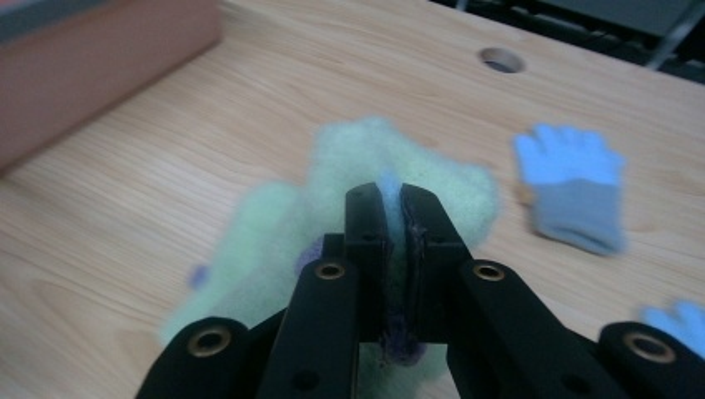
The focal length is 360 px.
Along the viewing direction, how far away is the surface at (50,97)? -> 0.233 meters
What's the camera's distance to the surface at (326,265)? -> 0.074 meters
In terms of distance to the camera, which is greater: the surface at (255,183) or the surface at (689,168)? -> the surface at (689,168)
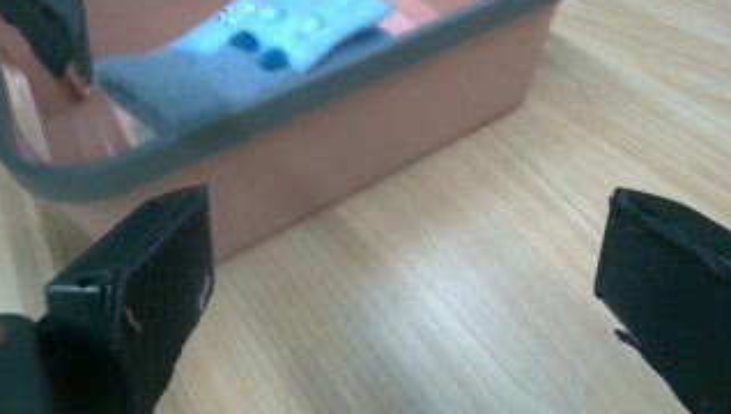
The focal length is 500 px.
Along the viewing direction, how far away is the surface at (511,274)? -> 0.227 meters
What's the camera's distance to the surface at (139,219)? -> 0.076 meters
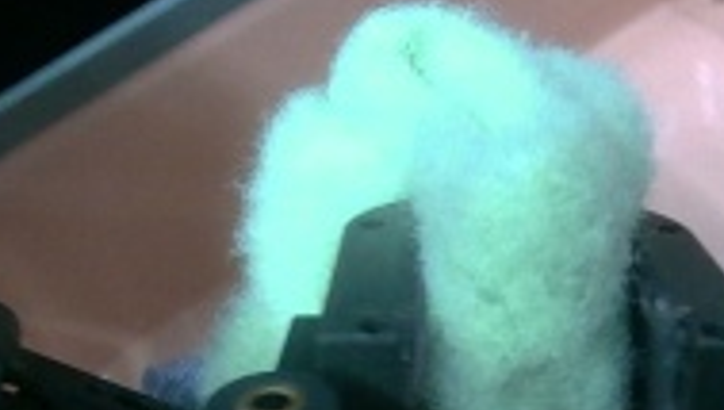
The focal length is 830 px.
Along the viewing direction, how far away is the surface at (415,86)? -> 0.090 meters
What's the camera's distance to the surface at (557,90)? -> 0.085 meters
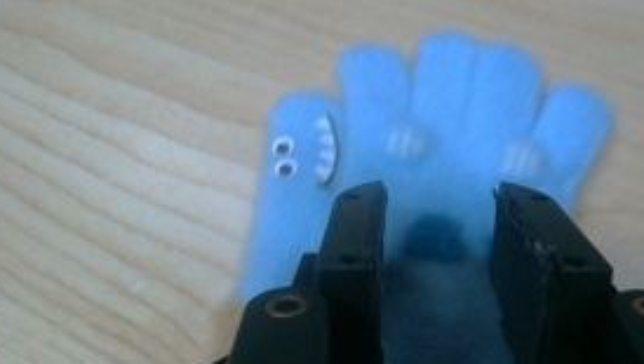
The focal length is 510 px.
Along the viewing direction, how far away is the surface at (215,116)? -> 0.149 meters
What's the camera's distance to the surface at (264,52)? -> 0.162 meters
